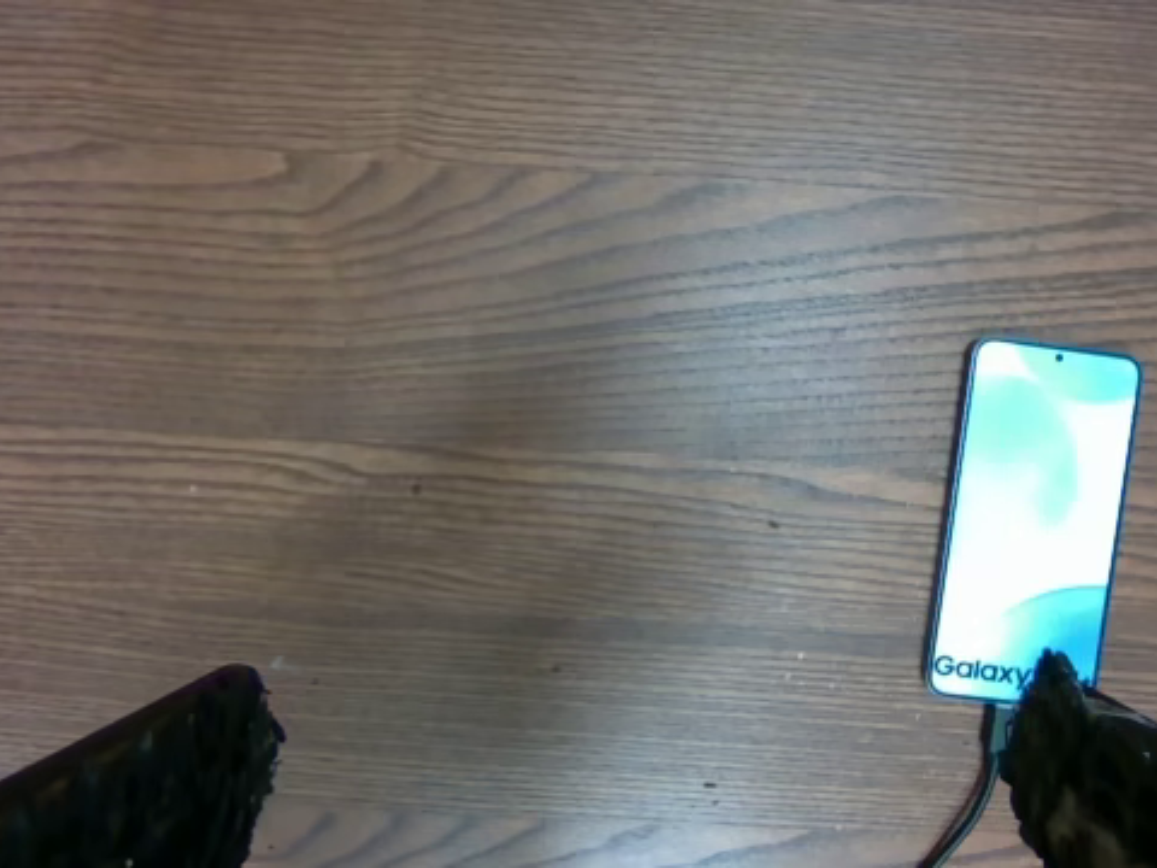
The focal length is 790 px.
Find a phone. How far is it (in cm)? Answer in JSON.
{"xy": [1052, 396], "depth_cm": 33.8}
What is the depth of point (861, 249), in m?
0.343
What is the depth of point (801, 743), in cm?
35.1
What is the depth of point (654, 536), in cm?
34.5
